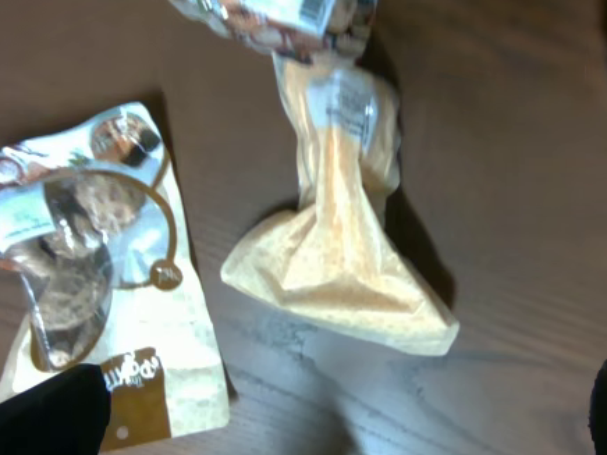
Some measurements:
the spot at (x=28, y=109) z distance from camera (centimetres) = 33
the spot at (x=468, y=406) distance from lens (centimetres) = 31
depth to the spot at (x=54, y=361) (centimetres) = 31
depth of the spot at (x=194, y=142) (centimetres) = 32
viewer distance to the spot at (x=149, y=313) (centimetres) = 33
